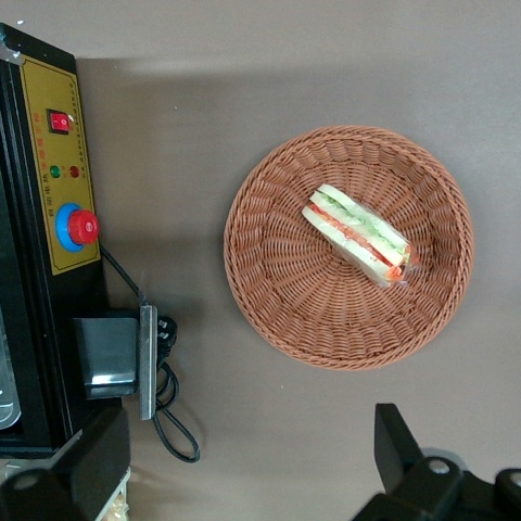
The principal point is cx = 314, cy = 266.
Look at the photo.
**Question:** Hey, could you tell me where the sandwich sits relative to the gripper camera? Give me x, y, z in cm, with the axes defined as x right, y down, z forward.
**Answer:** (4.7, -3.4, 44.8)

